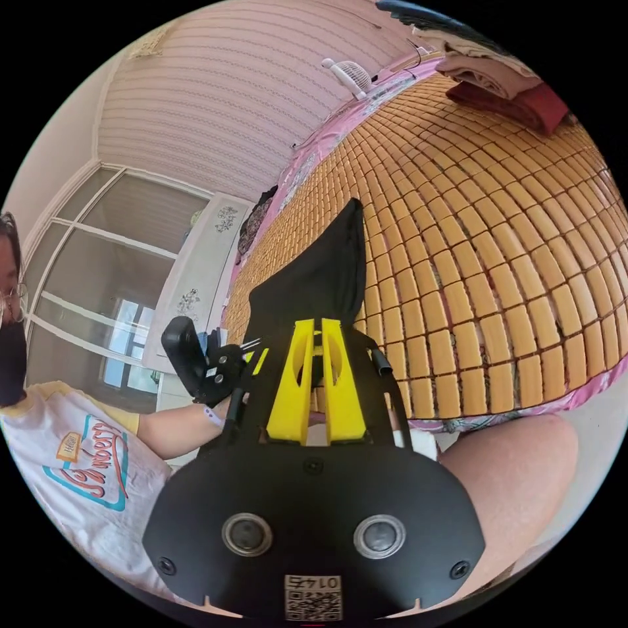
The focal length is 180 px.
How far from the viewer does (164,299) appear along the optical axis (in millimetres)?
1023

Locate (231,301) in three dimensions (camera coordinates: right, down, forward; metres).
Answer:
(-0.510, -0.082, 1.072)

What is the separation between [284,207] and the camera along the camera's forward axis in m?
0.732

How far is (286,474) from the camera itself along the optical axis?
0.040 m

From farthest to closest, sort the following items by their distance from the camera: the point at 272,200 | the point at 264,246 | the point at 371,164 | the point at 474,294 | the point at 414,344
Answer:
the point at 272,200, the point at 264,246, the point at 371,164, the point at 414,344, the point at 474,294

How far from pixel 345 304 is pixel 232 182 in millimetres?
1960

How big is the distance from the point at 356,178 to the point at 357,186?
0.106 feet

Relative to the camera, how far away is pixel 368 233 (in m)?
0.233

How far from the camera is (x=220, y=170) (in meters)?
1.312

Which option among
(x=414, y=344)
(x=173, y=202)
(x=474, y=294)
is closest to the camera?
(x=474, y=294)

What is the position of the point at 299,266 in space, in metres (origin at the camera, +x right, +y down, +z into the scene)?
(-0.031, -0.099, 0.380)

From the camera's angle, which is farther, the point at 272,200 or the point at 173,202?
the point at 173,202

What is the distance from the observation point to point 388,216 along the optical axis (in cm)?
21.0

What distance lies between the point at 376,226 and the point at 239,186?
1908 millimetres

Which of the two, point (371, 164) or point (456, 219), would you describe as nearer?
point (456, 219)

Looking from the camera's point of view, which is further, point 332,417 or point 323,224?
point 323,224

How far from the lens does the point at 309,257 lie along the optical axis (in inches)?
13.97

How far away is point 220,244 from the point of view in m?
1.371

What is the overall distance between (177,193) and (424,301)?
228.0 centimetres

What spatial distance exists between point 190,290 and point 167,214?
1.269 metres

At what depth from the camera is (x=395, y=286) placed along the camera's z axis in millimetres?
179

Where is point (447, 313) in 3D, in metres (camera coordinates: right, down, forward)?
(0.110, -0.002, 0.128)

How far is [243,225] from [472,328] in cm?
158.6
